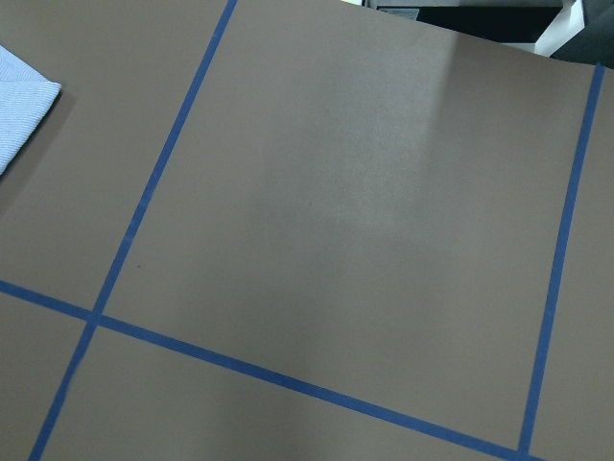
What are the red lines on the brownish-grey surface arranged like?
The lines are blue rather than red, and they cross each other like a grid.
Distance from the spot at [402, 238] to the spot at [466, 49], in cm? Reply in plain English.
The spot at [402, 238] lies at a distance from the spot at [466, 49] of about 22.3 cm.
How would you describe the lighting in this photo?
Rather dim, with soft shadows
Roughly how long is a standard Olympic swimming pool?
50 metres
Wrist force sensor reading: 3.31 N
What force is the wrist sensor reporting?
The wrist sensor reports a force of 3.31 N.
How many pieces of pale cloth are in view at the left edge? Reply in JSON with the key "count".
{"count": 1}
